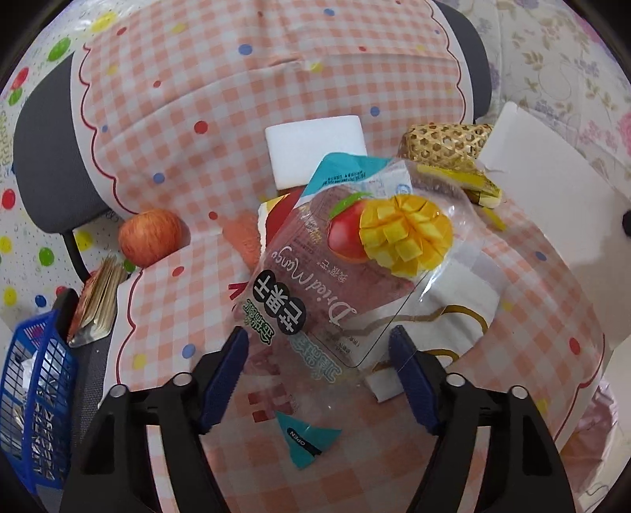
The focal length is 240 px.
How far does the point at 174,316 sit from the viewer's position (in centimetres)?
17.3

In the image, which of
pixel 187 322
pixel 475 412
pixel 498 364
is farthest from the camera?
pixel 187 322

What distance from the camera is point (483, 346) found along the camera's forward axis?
11.0 cm

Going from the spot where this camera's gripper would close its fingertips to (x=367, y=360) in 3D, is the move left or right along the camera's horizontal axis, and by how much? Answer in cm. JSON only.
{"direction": "right", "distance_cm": 2.5}

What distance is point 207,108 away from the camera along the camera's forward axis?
0.192 meters

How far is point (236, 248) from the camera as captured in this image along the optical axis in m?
0.211

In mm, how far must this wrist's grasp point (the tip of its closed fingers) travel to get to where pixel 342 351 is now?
18

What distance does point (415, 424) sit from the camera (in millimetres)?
89

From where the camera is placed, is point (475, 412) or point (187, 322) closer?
point (475, 412)

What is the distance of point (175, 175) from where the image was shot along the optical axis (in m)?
0.230

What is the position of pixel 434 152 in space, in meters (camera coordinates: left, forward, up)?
(-0.153, 0.265, 0.151)

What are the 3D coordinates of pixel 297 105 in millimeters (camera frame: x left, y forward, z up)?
(23, 236, 188)

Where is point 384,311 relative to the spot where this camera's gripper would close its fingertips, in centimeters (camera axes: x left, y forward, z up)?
(-3.9, 0.3, 1.1)

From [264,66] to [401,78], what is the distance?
189mm

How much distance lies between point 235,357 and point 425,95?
15.62 inches

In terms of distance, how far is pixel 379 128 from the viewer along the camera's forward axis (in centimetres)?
28.7

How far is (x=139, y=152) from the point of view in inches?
7.56

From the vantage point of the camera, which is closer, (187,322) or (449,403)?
(449,403)

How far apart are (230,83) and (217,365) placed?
0.829 feet

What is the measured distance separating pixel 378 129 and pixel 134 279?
14.00 inches

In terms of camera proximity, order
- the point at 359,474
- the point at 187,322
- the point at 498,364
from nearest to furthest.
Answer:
the point at 359,474 < the point at 498,364 < the point at 187,322

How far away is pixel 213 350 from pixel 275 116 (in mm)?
242

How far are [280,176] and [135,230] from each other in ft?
0.558

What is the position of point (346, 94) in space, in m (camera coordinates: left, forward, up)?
(-0.036, 0.242, 0.215)

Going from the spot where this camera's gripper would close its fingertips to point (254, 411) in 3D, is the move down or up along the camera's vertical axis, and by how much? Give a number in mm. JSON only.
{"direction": "down", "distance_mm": 40}

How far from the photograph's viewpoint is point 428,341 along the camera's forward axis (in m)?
0.118
